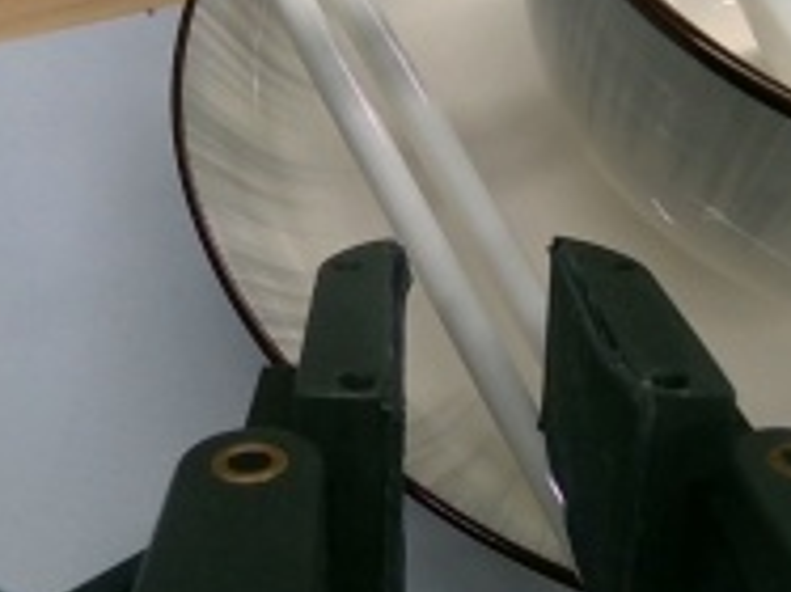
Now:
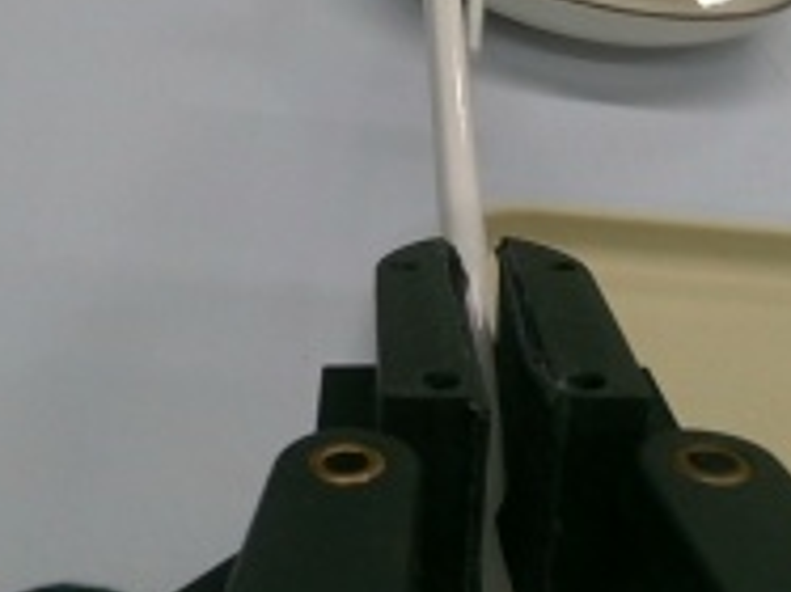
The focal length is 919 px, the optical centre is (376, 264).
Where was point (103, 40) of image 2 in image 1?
out of view
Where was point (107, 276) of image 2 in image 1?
out of view
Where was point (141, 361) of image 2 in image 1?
out of view
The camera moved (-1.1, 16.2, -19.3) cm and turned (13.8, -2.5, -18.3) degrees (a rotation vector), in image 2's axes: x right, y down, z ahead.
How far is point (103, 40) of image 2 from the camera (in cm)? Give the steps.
Same point in image 1: out of view, so can't triangulate
Depth ~ 27.4 cm
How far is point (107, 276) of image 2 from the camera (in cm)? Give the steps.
Same point in image 1: out of view, so can't triangulate
Depth ~ 21.3 cm
